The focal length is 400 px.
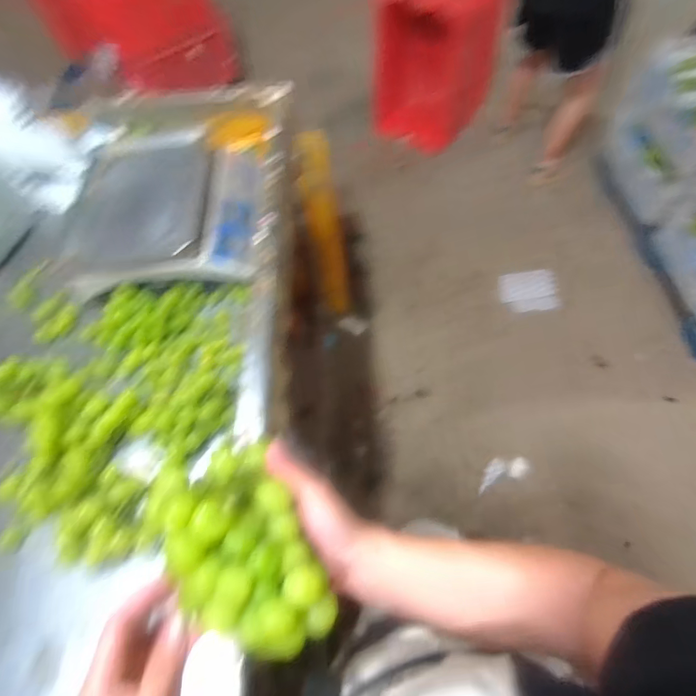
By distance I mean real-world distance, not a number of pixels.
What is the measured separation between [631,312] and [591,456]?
58.3 cm

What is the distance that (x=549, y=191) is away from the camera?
5.652ft

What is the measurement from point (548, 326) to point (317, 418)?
38.20 inches

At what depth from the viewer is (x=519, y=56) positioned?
191.1cm

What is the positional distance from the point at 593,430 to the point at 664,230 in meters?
0.864

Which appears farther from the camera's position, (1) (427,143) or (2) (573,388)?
(1) (427,143)

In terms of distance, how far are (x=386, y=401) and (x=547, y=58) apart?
1.724 m

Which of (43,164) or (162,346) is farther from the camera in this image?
(43,164)

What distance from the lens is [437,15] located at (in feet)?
5.770

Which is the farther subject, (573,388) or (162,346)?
(573,388)

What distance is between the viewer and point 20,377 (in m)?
0.634

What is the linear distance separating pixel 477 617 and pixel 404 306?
1374 mm

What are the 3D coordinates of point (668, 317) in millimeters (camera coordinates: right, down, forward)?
(1174, -110, 1445)

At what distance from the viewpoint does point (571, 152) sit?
206.7cm

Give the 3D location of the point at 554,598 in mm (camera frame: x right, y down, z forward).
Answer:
(149, 181, 277)

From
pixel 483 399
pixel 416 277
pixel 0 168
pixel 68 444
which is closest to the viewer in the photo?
pixel 68 444

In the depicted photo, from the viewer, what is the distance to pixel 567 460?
131.2 cm

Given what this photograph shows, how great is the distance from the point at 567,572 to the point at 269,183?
76.5 cm

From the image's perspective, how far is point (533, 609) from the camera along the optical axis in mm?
279

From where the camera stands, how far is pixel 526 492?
51.27 inches

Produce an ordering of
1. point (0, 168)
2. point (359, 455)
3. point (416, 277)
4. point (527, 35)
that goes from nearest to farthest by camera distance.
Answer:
point (0, 168) < point (359, 455) < point (416, 277) < point (527, 35)

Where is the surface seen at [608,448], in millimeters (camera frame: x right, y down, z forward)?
(874, 338, 1308)

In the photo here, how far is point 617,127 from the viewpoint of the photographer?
6.576 ft
